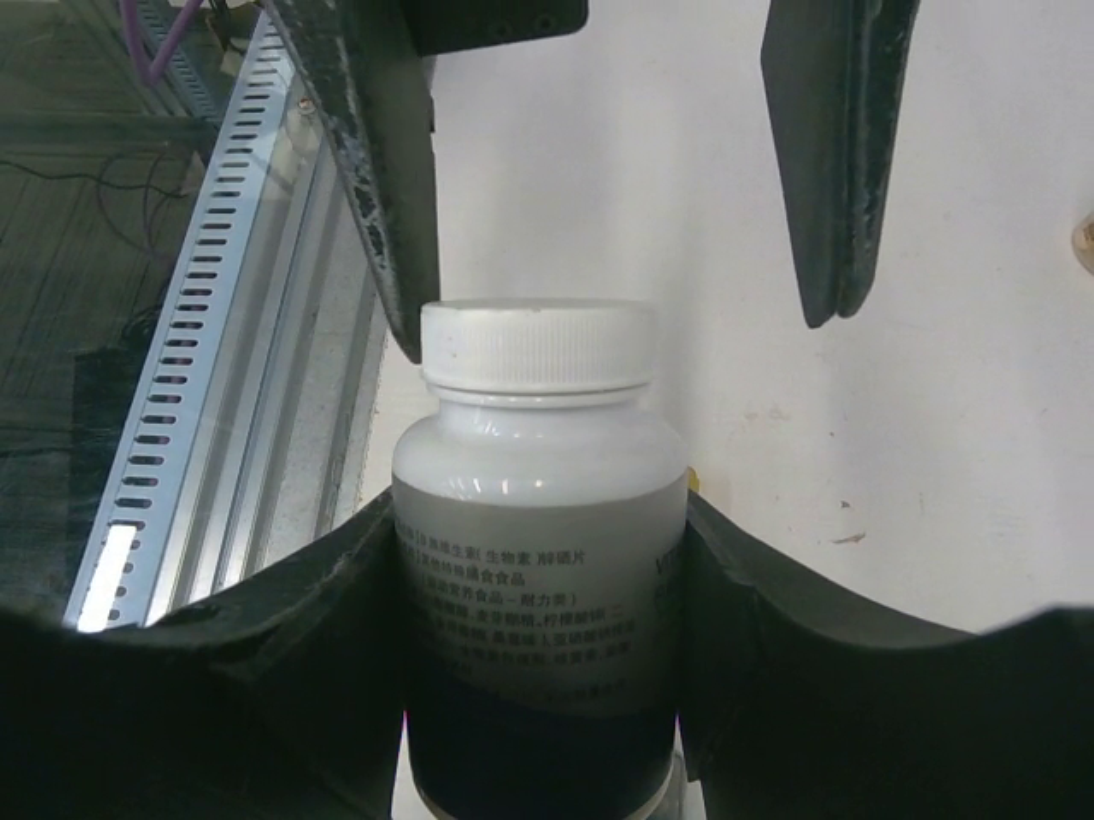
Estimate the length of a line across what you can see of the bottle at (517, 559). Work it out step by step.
Real size ≈ 4.4 cm
Opposite edges: (400, 559), (679, 559)
Apparent size = 679 − 400 = 279 px
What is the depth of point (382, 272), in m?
0.11
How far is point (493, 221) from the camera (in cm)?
37.4
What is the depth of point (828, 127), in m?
0.10
